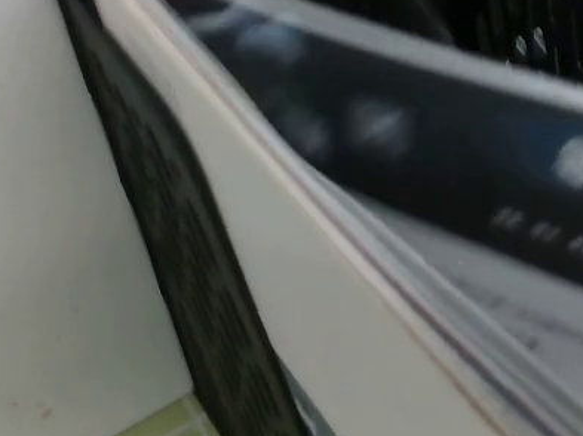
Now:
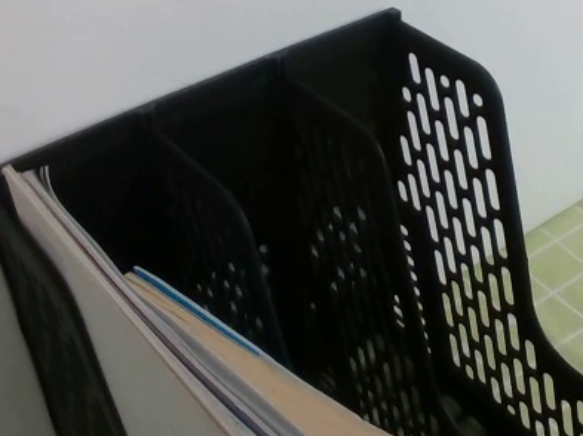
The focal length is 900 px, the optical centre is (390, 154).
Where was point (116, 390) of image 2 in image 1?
[258, 282]
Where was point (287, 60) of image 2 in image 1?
out of view
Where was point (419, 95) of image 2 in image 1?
out of view
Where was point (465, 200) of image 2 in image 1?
out of view
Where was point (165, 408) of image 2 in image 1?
[354, 330]
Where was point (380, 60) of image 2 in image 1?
out of view
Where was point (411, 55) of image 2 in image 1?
out of view
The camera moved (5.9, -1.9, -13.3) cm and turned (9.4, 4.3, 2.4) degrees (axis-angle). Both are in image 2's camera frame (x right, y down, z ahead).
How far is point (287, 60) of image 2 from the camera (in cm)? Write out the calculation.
Match in image 1: out of view, so can't triangulate
Depth by eye ≈ 47.5 cm
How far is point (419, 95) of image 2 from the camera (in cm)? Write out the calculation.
Match in image 1: out of view, so can't triangulate
Depth by eye ≈ 51.5 cm
